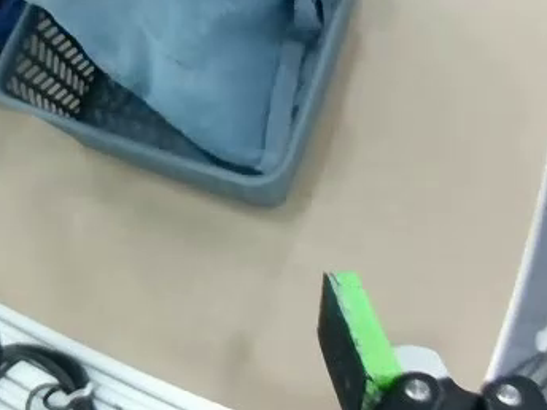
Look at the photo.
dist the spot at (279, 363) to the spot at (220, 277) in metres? About 0.083 m.
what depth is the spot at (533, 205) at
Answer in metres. About 0.449 m.
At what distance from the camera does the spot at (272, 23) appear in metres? About 0.383 m.
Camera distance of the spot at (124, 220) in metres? About 0.475 m.
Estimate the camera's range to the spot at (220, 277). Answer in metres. About 0.459 m.
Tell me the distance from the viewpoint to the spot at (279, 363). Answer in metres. About 0.442 m.
